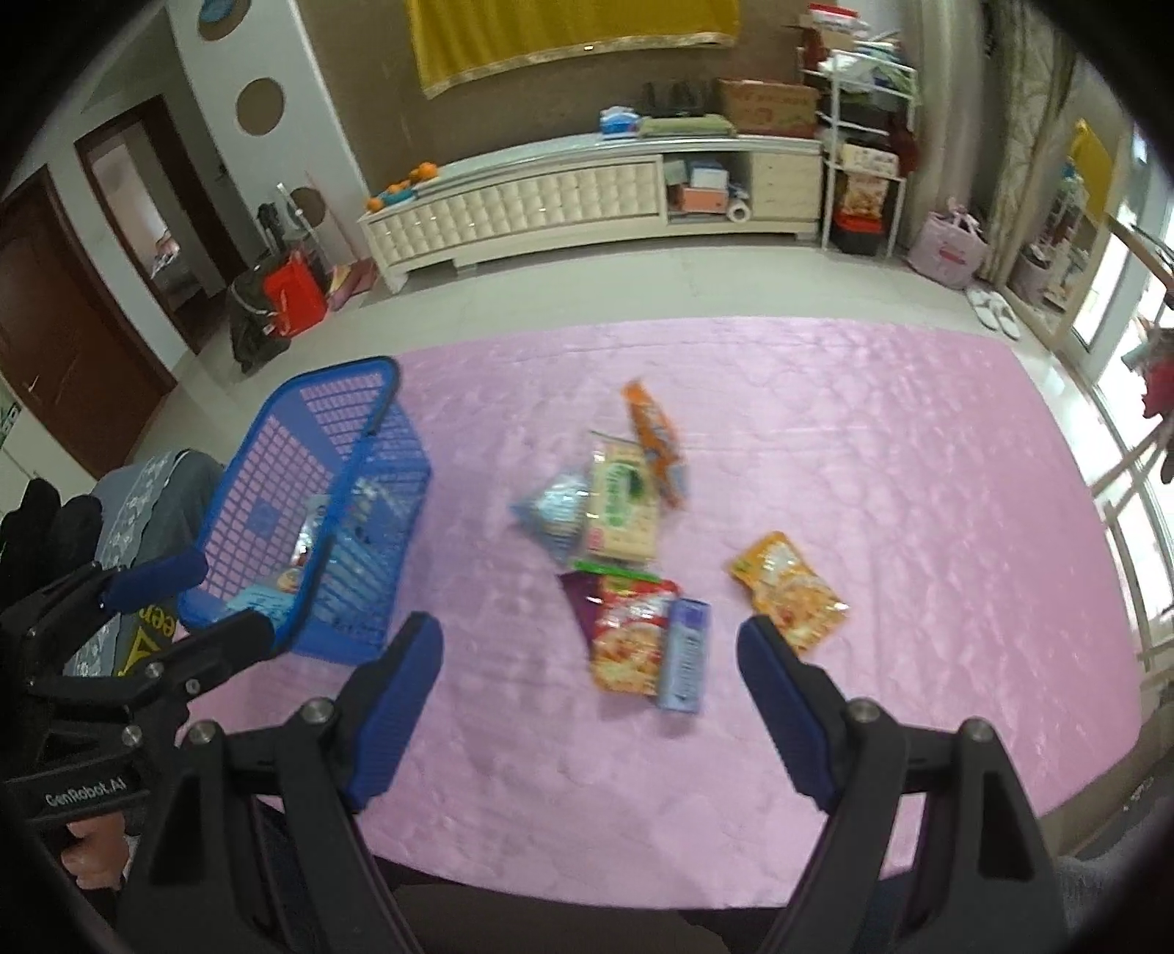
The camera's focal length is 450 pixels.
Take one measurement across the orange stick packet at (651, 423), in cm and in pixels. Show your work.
True span ~ 10.9 cm
Edge pixels: (634, 379), (683, 504)
Span in the image = sqrt((683 - 634)**2 + (504 - 379)**2) = 134 px
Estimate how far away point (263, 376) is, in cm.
153.0
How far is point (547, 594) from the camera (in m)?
0.340
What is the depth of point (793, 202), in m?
1.218
